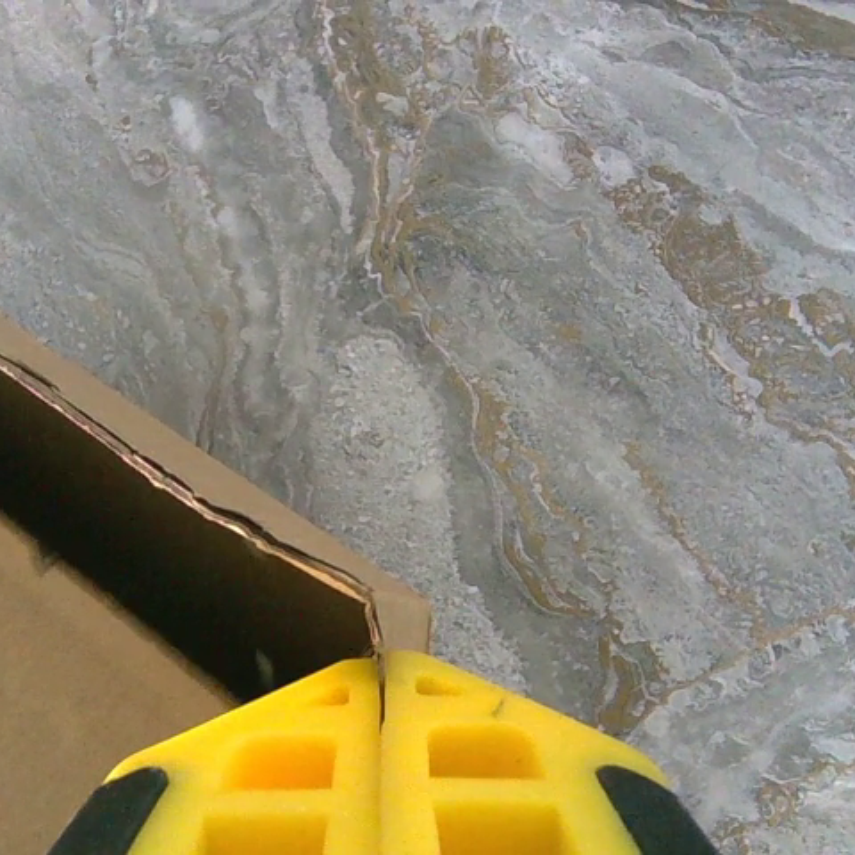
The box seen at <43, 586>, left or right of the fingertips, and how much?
5.8 centimeters to the left

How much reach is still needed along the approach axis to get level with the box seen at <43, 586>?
2.7 centimeters

